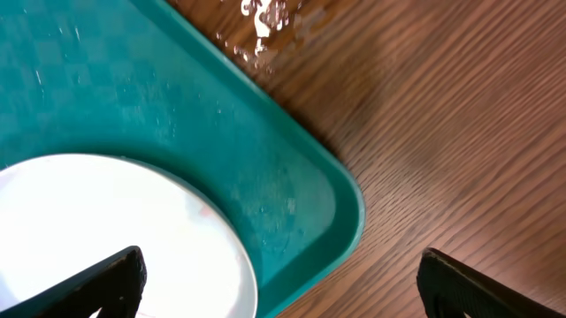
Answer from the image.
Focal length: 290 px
Depth to point (x=325, y=228), please. approx. 7.4in
Please tell me the depth of point (x=294, y=266) as seen from the camera. approx. 7.7in
Compute the depth of point (x=99, y=249) in camera coordinates. approx. 7.7in
Checking: how far is point (x=325, y=305) from point (x=294, y=266)? approx. 1.8in
